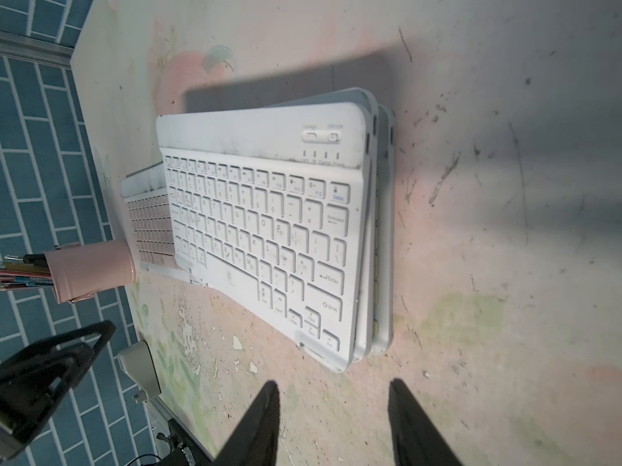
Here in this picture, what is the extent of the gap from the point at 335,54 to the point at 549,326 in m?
0.18

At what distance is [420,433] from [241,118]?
18.4 centimetres

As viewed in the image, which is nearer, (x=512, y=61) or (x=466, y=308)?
(x=512, y=61)

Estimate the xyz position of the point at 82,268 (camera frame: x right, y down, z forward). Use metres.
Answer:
(-0.404, 0.059, 0.490)

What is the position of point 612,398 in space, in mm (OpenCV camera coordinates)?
(129, 66, 102)

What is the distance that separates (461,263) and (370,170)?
66 millimetres

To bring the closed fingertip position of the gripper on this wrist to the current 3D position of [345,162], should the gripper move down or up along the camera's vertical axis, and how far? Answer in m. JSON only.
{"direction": "up", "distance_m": 0.086}

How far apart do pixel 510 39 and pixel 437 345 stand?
14.5 cm

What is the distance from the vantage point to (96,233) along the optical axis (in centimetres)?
64.5

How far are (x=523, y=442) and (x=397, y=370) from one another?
7.1 centimetres

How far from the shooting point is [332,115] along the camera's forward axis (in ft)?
0.43

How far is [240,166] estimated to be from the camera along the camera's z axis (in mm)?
199

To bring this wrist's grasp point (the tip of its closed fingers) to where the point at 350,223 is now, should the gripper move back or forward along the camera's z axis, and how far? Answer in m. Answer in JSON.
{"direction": "forward", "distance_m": 0.046}

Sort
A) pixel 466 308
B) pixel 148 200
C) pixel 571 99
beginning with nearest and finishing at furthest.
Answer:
pixel 571 99, pixel 466 308, pixel 148 200

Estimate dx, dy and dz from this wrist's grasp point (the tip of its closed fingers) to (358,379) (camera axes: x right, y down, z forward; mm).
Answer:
(31, 52, 104)

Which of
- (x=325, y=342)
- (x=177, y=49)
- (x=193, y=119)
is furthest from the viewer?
(x=177, y=49)

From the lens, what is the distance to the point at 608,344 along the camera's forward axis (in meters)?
0.10

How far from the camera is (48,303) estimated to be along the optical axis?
1.932ft

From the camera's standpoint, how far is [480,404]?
0.14 metres

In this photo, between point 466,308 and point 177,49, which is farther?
point 177,49

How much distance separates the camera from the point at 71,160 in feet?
2.01

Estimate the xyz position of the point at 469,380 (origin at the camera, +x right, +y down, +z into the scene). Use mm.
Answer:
(90, 78, 141)

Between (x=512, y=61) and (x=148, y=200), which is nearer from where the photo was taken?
(x=512, y=61)

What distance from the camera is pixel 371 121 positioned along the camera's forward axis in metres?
0.12

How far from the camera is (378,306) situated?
16.8cm

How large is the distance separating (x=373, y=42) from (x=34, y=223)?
0.74m

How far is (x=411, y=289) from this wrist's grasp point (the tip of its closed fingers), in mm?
85
